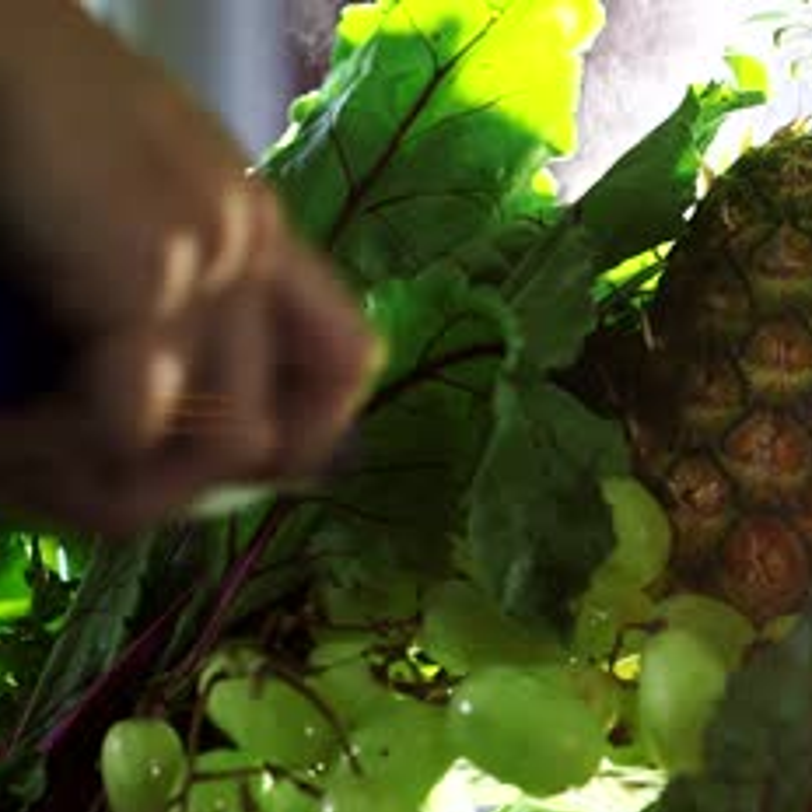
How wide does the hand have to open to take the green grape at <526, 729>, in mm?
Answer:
I'd say 19 mm.
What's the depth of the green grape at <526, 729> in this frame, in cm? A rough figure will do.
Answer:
Depth: 47 cm.
